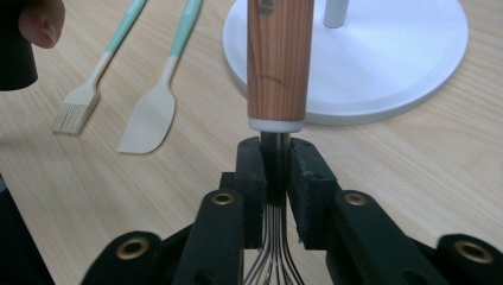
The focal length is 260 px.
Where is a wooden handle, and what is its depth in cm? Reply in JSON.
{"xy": [280, 18], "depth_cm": 7.9}
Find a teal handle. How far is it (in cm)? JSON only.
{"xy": [119, 32], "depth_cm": 28.6}
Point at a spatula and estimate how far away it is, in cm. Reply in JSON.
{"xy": [148, 124], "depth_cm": 22.4}
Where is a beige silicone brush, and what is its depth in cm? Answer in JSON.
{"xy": [81, 100], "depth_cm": 24.2}
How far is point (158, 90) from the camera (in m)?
0.240
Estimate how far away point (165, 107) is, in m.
0.229
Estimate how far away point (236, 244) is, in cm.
5.4
